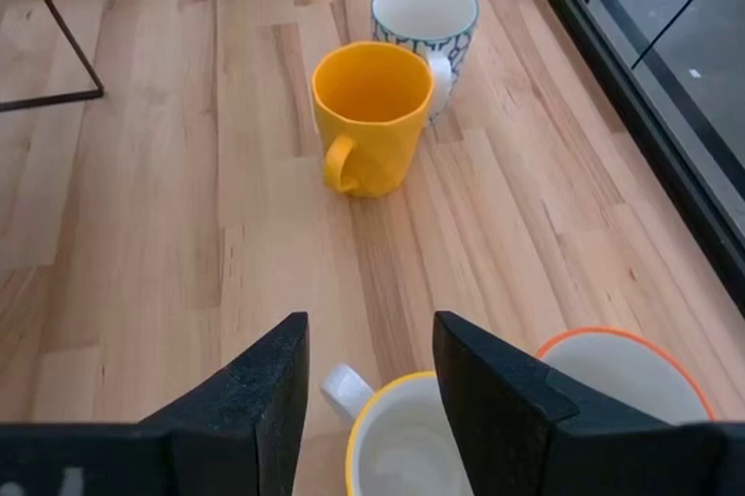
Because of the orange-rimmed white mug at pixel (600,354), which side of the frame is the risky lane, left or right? right
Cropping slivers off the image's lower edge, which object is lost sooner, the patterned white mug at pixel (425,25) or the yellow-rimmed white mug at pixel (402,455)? the yellow-rimmed white mug
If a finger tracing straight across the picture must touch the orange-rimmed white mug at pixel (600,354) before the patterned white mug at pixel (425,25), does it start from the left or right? right
